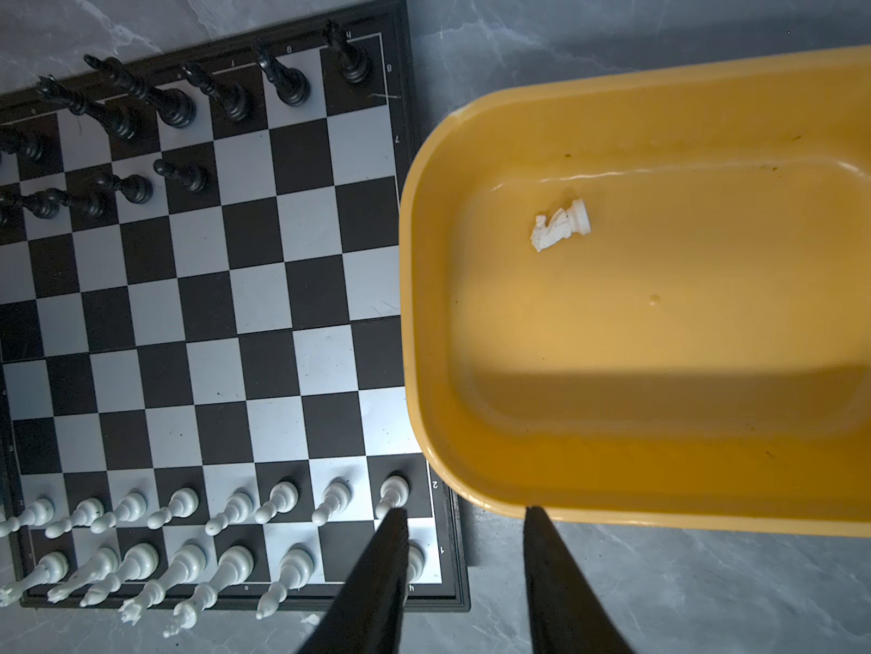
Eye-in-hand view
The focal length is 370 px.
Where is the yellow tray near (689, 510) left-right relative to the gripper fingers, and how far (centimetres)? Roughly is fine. 9 centimetres right.
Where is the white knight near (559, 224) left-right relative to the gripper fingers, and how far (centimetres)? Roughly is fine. 5 centimetres right.
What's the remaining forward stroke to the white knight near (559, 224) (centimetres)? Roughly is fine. About 13 centimetres.
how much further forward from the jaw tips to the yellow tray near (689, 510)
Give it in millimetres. About 34 millimetres.
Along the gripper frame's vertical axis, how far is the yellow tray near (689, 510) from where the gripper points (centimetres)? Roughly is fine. 4 centimetres down.
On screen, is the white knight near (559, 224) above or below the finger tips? Above.
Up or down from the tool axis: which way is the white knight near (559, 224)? Up.
